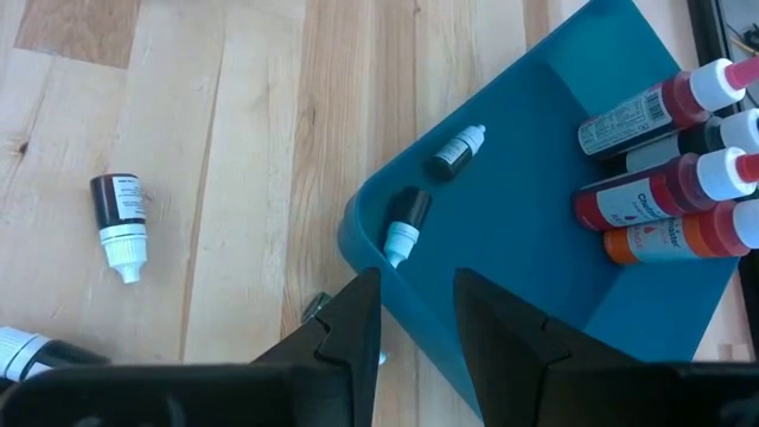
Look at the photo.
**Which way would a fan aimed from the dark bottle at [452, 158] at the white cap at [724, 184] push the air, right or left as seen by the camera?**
right

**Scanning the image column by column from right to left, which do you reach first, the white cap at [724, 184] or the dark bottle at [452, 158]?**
the white cap

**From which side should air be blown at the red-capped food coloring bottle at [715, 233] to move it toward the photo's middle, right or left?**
right

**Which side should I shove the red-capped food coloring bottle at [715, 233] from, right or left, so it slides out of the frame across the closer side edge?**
left

